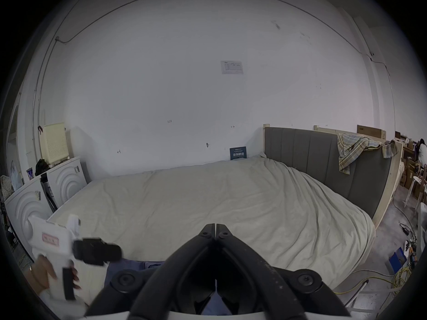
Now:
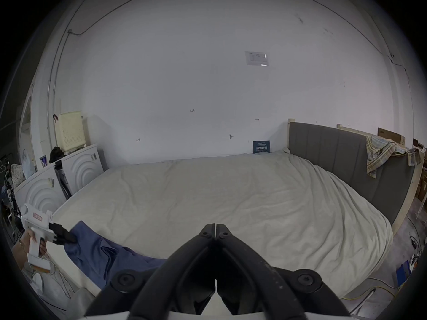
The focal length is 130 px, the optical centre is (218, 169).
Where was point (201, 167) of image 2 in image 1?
[178, 176]
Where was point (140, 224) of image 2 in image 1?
[121, 233]
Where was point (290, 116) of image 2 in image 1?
[265, 121]
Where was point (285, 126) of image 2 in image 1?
[261, 131]
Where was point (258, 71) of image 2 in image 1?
[233, 79]
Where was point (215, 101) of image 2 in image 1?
[191, 111]
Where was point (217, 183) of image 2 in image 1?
[193, 191]
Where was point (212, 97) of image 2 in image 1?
[188, 107]
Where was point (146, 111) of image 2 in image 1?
[125, 123]
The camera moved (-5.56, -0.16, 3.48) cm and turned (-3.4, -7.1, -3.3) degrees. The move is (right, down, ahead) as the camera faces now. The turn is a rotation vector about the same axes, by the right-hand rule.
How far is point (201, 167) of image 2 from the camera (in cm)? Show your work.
In image 1: (178, 176)
Lens distortion: small
Corrected for the turn = (178, 176) rotated by (3.4, 7.1, 3.3) degrees = (195, 166)
Shift in x = 195 - 201 = -6 px, too small to triangulate
Estimated depth ~ 96.3 cm
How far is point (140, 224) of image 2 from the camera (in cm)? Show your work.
In image 1: (121, 233)
Lens distortion: too large to triangulate
Estimated depth ~ 43.1 cm
